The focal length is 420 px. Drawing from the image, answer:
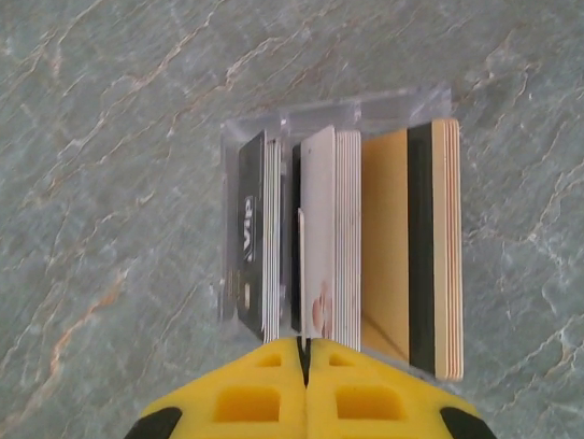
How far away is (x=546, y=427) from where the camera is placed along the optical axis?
184 millimetres

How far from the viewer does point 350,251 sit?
0.15 metres

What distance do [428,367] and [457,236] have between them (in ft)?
0.15

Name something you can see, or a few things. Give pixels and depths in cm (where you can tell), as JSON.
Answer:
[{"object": "thin pale card", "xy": [301, 270], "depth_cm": 17.5}, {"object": "stacked cards", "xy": [433, 249], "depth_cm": 14.0}, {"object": "clear rack", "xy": [390, 109]}]

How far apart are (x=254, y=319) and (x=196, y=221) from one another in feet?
0.28

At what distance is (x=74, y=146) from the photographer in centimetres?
28.3

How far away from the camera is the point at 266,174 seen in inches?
7.10

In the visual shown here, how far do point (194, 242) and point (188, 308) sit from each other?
0.125ft

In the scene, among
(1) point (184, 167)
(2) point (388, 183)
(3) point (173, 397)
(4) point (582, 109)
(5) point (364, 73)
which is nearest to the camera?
(3) point (173, 397)

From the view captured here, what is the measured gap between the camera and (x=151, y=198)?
26.0 cm

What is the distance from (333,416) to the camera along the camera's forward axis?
0.06m

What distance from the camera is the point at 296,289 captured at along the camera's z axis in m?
0.18

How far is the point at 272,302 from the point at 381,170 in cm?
6.9

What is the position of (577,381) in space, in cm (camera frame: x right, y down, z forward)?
(12.5, 7.1, 18.1)

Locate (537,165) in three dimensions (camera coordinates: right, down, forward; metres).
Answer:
(0.113, -0.025, 0.187)

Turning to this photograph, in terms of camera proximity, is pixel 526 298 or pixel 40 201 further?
pixel 40 201

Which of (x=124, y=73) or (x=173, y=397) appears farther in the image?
(x=124, y=73)

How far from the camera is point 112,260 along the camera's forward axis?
0.884ft
